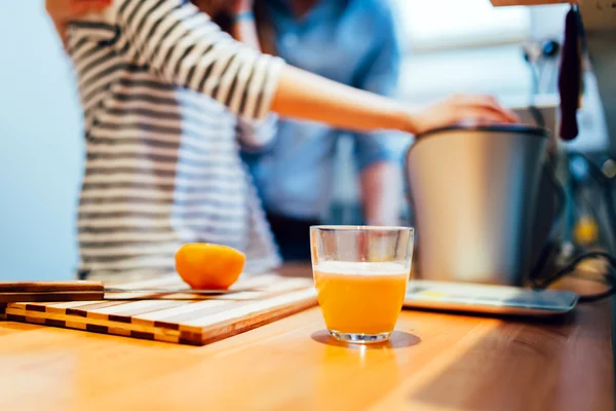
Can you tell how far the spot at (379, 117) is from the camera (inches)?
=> Approx. 41.9 inches.
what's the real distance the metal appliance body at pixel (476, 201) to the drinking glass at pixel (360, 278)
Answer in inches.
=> Approx. 13.4 inches.
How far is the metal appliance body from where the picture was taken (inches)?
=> Approx. 39.6 inches.
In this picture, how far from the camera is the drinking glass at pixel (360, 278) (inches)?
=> Approx. 28.0 inches.
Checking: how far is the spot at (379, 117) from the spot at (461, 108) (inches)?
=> Approx. 4.0 inches.
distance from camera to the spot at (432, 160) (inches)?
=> Approx. 40.7 inches.
